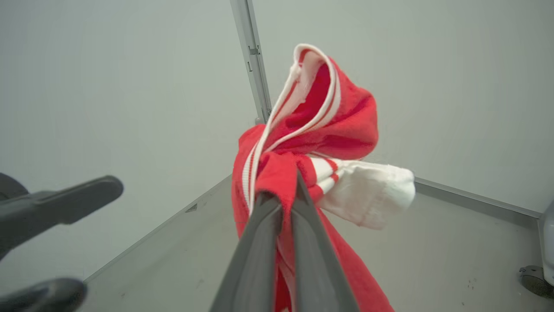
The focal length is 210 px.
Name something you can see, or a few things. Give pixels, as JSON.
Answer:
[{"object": "white sleeve", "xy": [372, 191]}]

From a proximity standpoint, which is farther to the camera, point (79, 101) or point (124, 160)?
point (124, 160)

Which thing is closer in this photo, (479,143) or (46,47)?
(46,47)

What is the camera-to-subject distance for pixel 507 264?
19.83 inches

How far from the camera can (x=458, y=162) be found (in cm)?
60.2

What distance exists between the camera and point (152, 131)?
2.027 ft

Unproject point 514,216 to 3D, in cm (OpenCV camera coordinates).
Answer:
(70.1, 18.4, 59.1)

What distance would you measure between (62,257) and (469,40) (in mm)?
1142

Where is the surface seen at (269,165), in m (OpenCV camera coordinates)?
(-0.003, 0.005, 0.104)

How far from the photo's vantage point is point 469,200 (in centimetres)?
65.0

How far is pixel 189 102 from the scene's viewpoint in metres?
0.675

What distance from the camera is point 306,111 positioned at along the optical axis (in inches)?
5.10

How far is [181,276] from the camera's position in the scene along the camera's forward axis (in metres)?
0.644

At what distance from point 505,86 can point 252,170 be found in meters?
0.660

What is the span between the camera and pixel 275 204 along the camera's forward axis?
0.084m

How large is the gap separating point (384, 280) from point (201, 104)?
74.1cm

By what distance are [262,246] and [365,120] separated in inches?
4.26

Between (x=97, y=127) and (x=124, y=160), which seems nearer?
(x=97, y=127)
